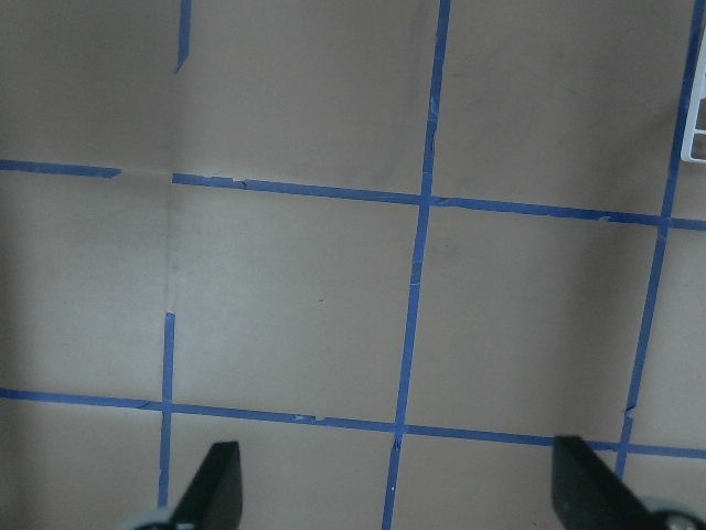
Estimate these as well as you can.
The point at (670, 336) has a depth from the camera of 52.1 cm.
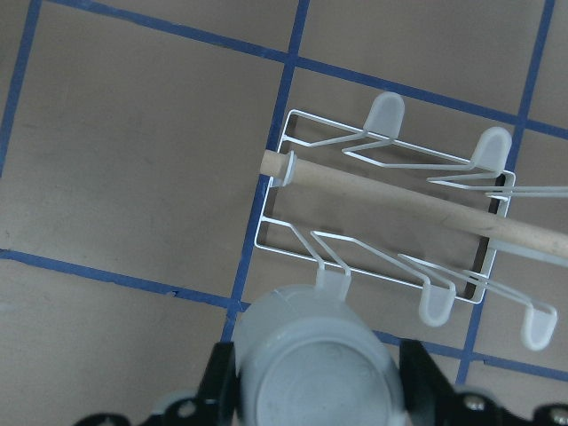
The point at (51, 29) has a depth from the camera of 37.1 cm.
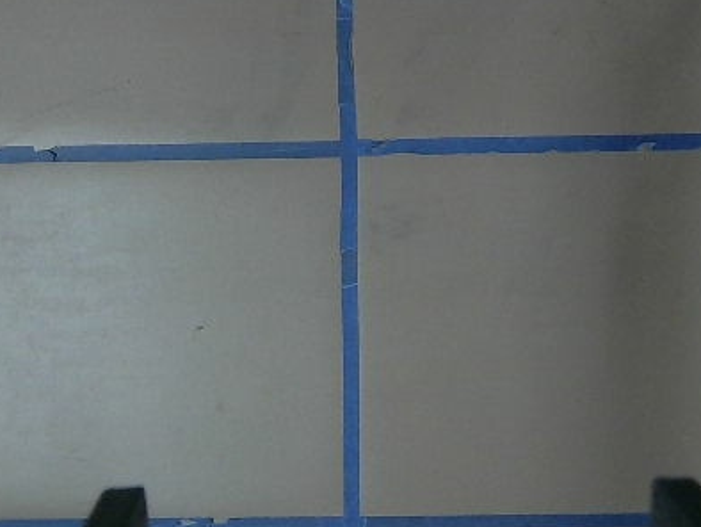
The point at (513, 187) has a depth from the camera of 49.9 cm.
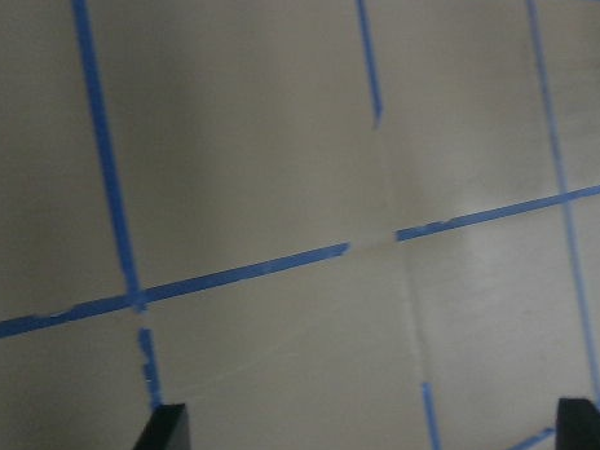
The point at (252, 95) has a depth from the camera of 47.6 cm.
